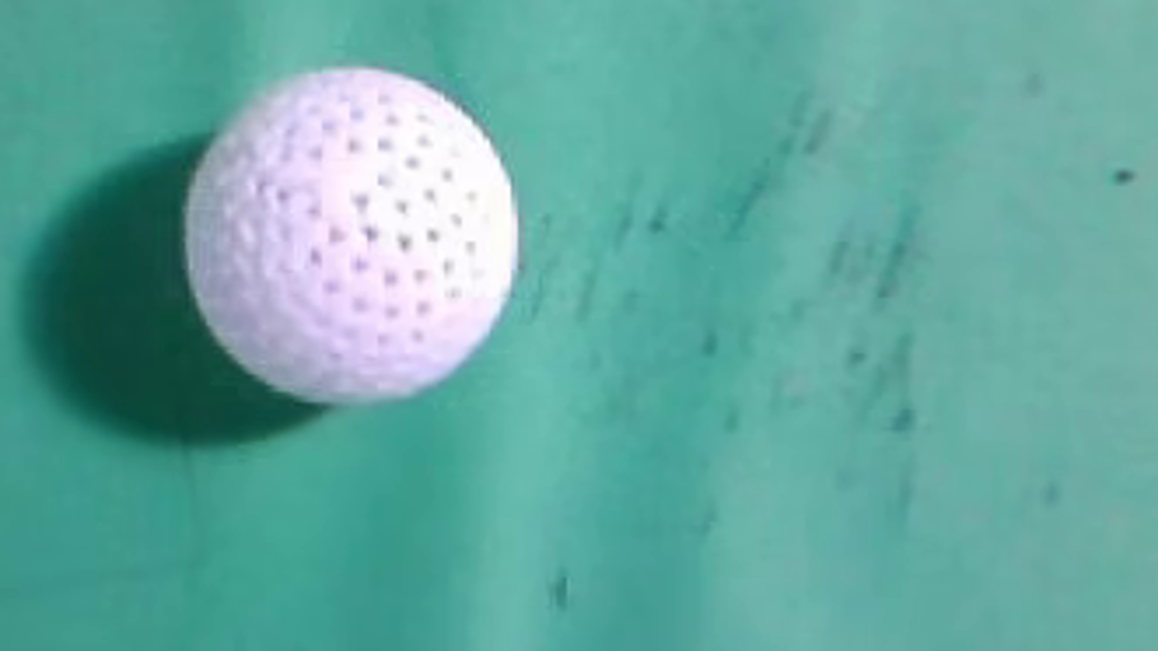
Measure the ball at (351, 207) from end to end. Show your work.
Physical span: about 4.0 cm
Opposite edges: (351, 68), (351, 404)
Span in pixels = 404 - 68 = 336 px
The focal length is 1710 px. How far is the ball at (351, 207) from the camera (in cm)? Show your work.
Distance from the camera = focal length * physical span / span in pixels = 1710 * 4.0 / 336 = 20.4 cm
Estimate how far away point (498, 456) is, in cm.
23.2
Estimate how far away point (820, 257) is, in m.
0.234
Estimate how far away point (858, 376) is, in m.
0.233
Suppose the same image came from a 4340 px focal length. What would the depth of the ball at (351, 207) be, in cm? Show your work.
Distance from the camera = focal length * physical span / span in pixels = 4340 * 4.0 / 336 = 51.7 cm
